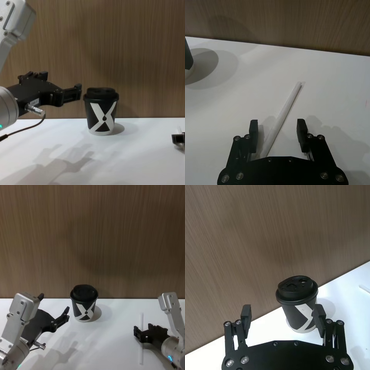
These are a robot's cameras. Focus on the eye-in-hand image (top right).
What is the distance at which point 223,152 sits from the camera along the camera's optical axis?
0.544 ft

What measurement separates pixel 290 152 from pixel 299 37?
0.19m

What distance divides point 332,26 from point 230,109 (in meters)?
0.20

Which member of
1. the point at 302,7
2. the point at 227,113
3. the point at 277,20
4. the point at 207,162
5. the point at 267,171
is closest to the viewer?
the point at 267,171

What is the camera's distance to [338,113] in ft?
0.65

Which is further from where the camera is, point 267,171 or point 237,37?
point 237,37

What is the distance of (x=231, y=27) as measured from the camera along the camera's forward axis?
10.88 inches

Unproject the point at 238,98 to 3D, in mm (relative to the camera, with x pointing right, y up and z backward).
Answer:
(-55, -9, -210)

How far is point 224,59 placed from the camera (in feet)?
0.85

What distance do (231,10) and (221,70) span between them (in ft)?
0.34

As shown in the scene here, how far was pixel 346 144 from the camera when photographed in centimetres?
17.5

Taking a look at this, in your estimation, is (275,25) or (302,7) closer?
(302,7)

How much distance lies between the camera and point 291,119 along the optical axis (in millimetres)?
192

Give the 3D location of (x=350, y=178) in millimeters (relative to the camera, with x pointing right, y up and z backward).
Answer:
(73, -85, -154)

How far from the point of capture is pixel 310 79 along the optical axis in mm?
232

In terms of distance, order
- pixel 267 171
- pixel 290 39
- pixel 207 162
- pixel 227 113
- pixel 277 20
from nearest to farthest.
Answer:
pixel 267 171, pixel 207 162, pixel 227 113, pixel 277 20, pixel 290 39

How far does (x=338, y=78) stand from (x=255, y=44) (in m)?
0.16

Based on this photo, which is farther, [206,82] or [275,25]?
[275,25]

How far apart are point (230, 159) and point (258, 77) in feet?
0.44

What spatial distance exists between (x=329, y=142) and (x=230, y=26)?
25.2 centimetres

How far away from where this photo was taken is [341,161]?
0.16 meters

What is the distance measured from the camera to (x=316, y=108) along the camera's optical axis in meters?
0.20

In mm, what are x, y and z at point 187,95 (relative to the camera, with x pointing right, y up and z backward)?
(-132, -4, -212)
